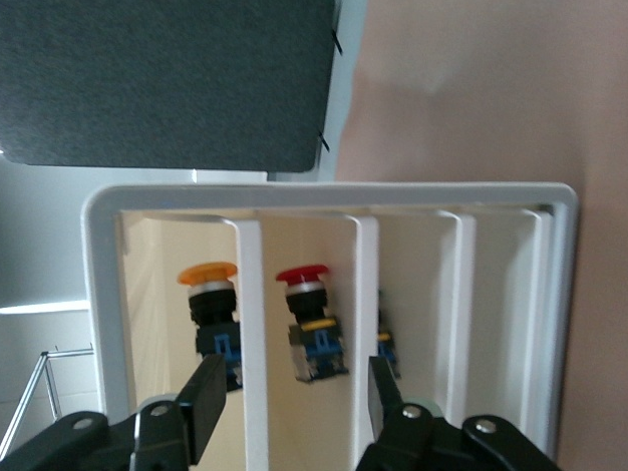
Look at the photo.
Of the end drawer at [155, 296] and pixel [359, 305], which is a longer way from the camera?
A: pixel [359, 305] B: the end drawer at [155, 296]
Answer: B
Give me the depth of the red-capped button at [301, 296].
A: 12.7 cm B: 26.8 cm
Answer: B
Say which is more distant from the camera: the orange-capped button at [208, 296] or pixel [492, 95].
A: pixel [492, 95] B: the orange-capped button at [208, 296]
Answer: A
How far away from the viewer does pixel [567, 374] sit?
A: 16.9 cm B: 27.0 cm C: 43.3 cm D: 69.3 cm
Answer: B
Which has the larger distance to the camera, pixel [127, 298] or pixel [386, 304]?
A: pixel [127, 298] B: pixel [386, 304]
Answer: B
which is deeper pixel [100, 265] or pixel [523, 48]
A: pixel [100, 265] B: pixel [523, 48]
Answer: B
